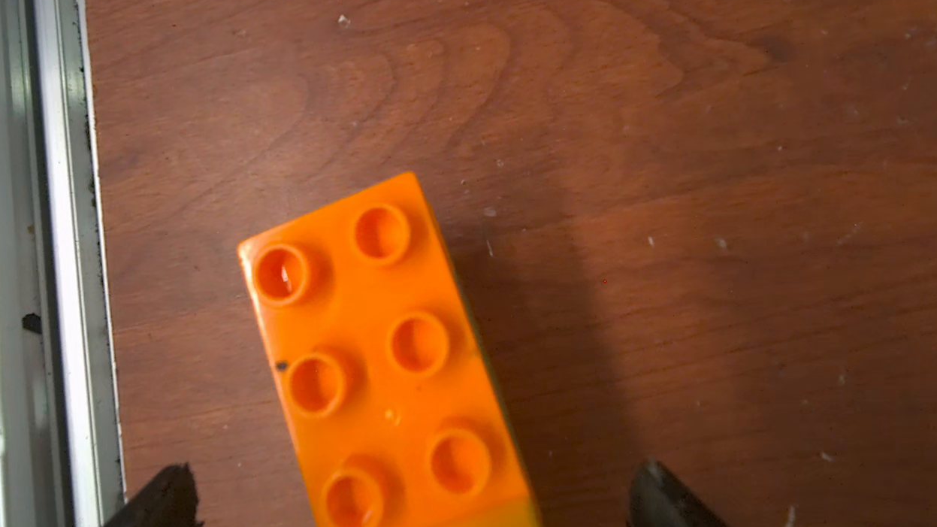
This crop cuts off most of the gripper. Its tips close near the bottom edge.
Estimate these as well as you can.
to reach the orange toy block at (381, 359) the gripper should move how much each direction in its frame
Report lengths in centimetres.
0.6 centimetres to the left; 3.2 centimetres up; 0.2 centimetres back.

